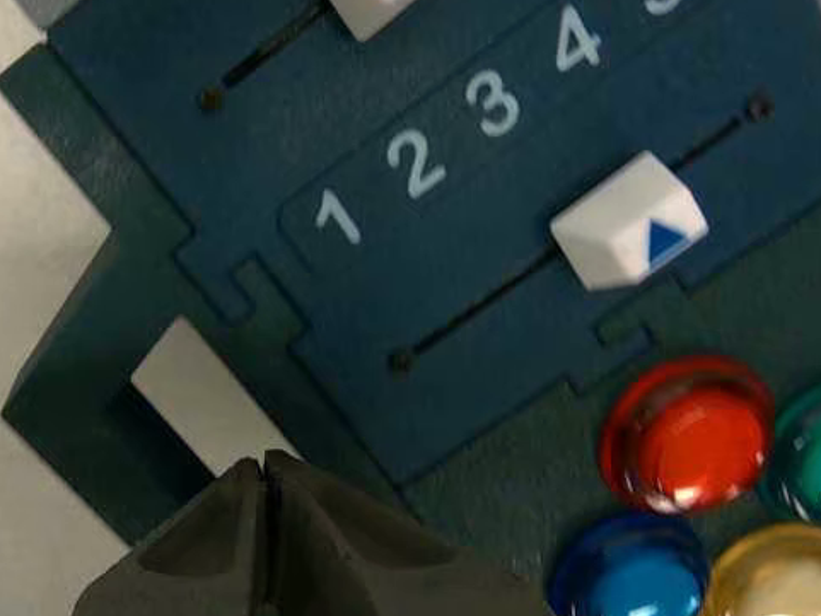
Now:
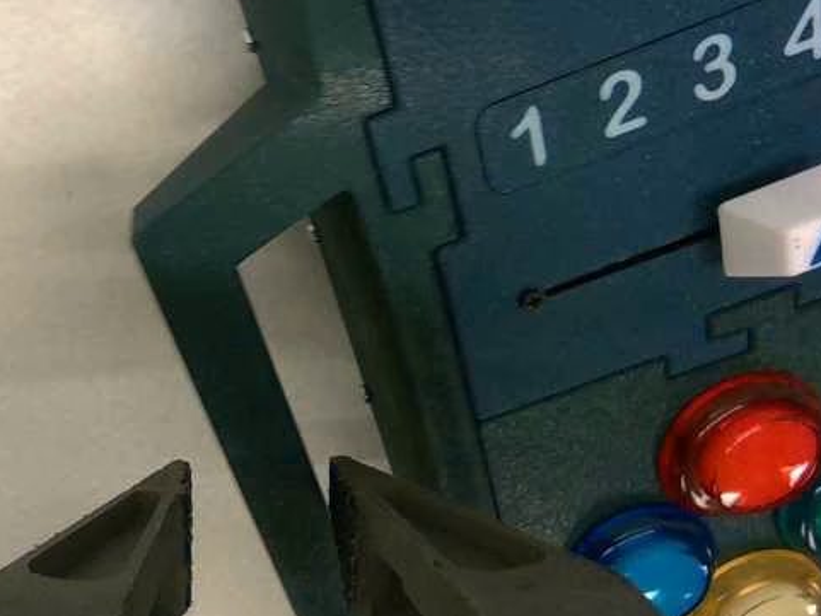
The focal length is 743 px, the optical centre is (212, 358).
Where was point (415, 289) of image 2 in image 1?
moved
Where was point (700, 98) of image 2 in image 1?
moved
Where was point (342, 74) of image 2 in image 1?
moved
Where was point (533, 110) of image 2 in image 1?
moved
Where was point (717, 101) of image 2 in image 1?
moved
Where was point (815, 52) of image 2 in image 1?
moved
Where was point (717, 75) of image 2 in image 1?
moved
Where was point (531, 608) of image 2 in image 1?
on the gripper
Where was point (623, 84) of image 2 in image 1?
moved
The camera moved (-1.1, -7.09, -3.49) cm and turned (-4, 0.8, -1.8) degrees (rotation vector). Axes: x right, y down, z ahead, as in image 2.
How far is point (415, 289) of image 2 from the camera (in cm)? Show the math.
Same point in image 1: it moved, so can't triangulate
Depth ≈ 13.1 cm
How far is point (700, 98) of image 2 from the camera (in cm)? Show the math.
Same point in image 1: it moved, so can't triangulate
Depth ≈ 12.0 cm
